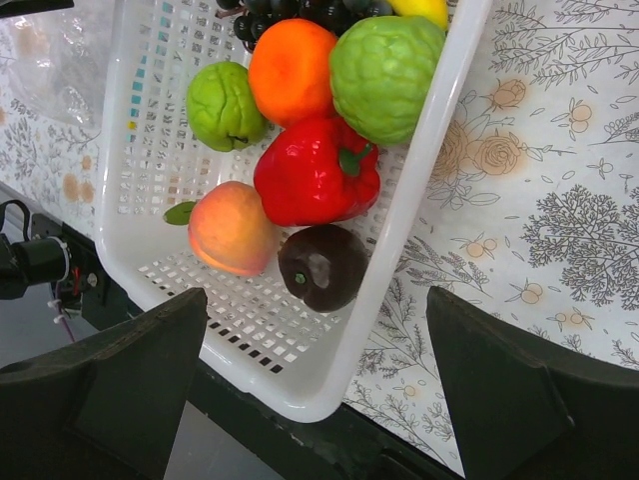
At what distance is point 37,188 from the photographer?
1.939ft

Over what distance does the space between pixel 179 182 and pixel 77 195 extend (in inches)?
10.21

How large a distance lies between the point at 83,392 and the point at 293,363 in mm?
208

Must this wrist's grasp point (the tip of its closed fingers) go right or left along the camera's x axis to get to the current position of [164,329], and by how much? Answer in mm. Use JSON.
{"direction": "left", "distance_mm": 41}

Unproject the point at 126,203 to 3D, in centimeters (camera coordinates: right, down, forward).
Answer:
(-17.1, -3.6, 34.4)

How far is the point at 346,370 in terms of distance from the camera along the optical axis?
0.23 meters

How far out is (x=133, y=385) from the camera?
0.295 feet

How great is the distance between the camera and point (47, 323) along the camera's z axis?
24.84 inches

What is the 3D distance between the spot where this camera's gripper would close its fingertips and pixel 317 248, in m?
0.13

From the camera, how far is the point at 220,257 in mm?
309

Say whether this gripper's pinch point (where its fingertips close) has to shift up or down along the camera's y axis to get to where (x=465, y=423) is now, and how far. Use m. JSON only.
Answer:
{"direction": "down", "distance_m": 0.031}

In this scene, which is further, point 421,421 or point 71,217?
point 71,217

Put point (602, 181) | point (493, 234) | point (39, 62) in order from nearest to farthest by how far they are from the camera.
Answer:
point (602, 181) < point (493, 234) < point (39, 62)

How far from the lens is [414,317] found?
1.023ft

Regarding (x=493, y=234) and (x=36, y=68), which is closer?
(x=493, y=234)

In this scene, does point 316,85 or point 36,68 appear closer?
point 316,85

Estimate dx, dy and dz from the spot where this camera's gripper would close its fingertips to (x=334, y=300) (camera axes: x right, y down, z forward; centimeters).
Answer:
(1.2, 2.0, 12.6)

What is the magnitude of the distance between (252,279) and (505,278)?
0.20 meters

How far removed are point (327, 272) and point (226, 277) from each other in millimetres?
118

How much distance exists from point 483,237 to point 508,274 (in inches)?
1.20

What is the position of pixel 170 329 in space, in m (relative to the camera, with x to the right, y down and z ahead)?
(-0.042, 0.024, 0.111)

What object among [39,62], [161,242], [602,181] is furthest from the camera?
[39,62]

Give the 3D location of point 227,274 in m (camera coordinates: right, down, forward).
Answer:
(-0.083, 0.027, 0.351)

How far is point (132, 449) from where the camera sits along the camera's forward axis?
0.294 ft

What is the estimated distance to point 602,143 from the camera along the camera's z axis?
235 mm

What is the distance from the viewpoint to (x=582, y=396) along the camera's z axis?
60mm

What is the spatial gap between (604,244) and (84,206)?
0.58 meters
